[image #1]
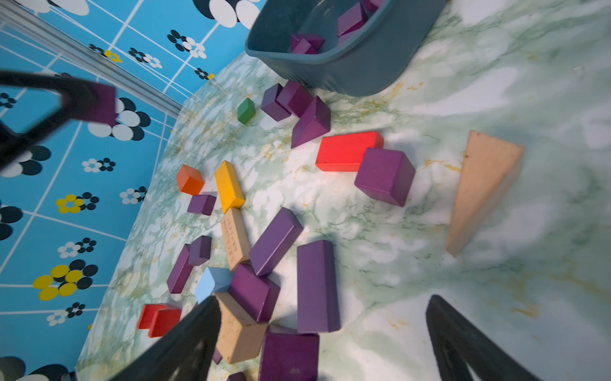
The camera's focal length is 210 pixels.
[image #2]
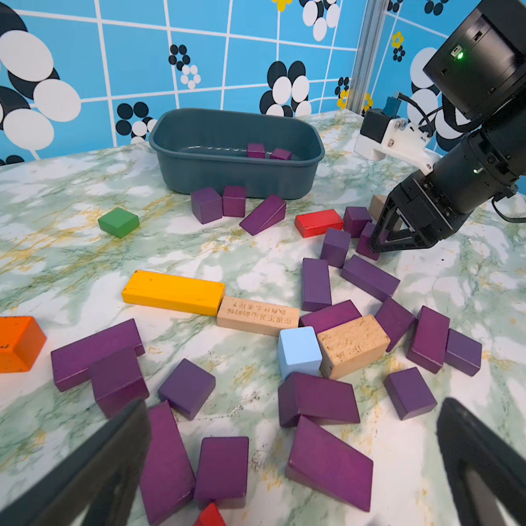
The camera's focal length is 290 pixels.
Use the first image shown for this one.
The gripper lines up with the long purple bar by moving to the left.
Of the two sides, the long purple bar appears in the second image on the left.
